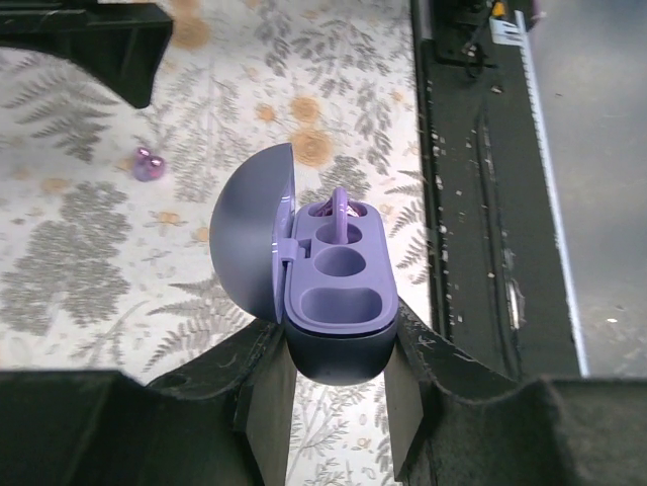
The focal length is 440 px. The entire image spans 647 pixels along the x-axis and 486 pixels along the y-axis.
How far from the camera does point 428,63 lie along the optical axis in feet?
1.524

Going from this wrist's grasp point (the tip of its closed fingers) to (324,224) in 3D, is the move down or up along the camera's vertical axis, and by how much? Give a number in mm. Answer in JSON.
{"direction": "up", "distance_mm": 26}

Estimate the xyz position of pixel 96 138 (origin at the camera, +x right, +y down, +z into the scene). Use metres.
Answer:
(-0.197, -0.091, 0.388)

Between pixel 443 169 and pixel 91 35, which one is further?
pixel 443 169

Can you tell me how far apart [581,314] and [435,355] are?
1.238ft

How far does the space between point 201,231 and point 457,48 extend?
0.335 metres

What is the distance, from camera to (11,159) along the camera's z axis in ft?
1.221

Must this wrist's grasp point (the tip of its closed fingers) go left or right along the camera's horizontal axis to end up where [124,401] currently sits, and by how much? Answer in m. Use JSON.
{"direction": "left", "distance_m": 0.024}

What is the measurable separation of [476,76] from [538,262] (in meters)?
0.213

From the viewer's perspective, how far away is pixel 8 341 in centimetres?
32.7

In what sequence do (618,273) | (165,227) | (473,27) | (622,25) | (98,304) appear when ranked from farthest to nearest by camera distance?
1. (622,25)
2. (473,27)
3. (618,273)
4. (165,227)
5. (98,304)

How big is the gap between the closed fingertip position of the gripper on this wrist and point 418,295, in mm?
246

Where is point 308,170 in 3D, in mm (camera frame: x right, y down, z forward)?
(-13, -67, 406)

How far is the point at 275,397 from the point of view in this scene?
0.095 meters

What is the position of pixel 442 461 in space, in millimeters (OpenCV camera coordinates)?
(17, 30, 59)

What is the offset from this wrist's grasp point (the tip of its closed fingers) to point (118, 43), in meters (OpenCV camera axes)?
(-0.130, -0.141, 0.121)

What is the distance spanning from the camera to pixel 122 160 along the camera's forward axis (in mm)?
385

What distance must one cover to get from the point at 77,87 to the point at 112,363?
0.249m

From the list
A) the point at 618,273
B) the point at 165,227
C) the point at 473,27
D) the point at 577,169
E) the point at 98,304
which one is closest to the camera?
the point at 98,304

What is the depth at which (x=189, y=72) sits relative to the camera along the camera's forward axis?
0.423 m

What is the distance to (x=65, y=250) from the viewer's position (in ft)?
1.162

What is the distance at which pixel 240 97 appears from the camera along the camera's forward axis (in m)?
0.421

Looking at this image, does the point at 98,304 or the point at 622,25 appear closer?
the point at 98,304

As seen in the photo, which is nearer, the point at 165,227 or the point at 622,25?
the point at 165,227

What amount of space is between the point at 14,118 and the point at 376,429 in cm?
40.0

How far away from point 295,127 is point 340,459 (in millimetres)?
293

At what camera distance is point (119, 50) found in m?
0.273
